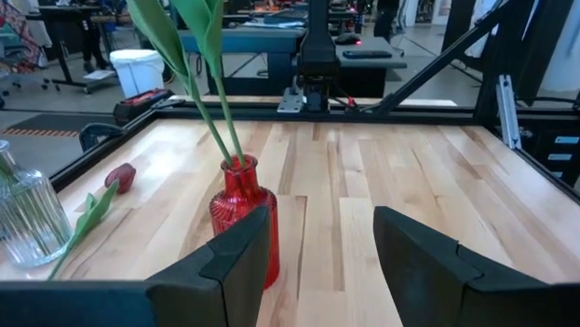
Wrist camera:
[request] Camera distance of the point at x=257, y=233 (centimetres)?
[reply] Somewhere near 8.3 centimetres.
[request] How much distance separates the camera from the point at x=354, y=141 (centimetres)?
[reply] About 57.9 centimetres.
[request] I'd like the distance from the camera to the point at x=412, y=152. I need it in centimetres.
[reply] Roughly 53.6 centimetres.
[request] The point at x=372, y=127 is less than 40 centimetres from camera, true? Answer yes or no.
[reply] No.
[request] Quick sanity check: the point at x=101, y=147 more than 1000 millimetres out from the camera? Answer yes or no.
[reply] No.
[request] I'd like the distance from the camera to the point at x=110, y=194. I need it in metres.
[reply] 0.397 metres from the camera.
